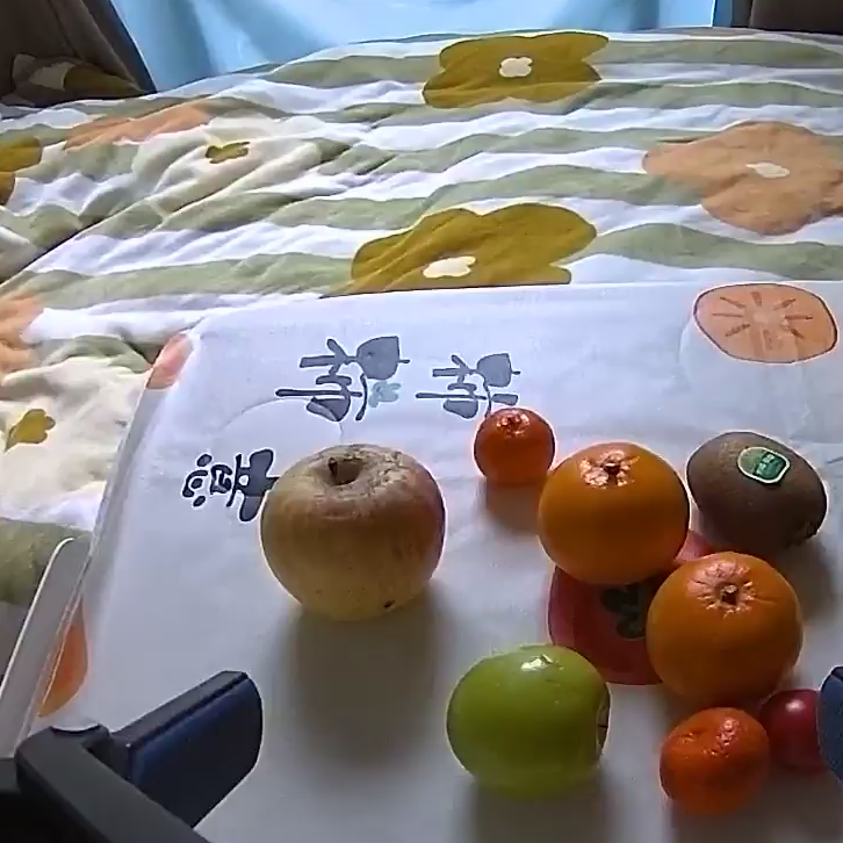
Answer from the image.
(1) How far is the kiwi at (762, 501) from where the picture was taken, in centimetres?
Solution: Close to 35 cm.
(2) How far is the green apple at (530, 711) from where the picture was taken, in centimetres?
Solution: Close to 28 cm.
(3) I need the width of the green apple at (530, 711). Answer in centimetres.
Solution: Around 5 cm, I'd say.
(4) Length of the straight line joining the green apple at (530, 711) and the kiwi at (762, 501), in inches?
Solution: 5 in
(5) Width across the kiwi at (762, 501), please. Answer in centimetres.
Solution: Maybe 5 cm.
